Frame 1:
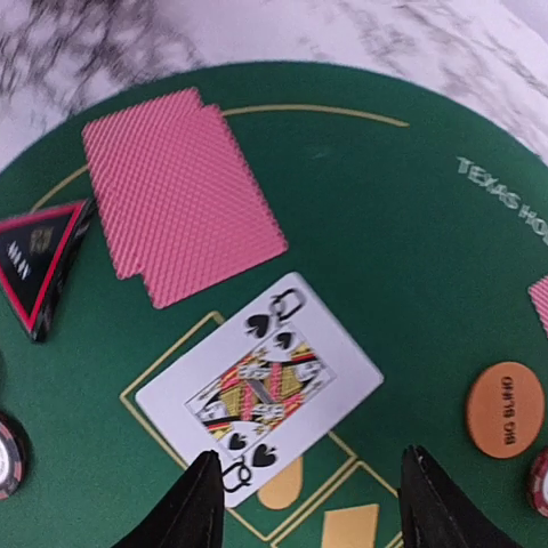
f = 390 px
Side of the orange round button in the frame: right.
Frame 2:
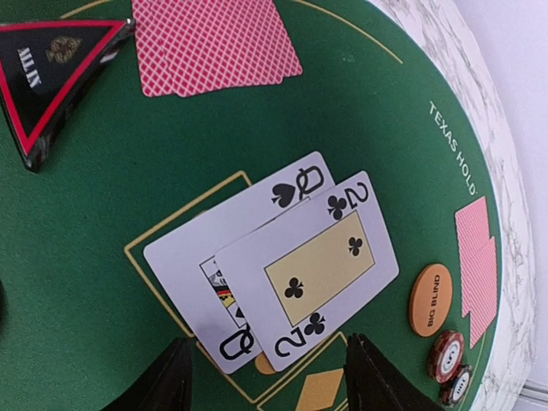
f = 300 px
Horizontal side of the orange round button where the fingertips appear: left
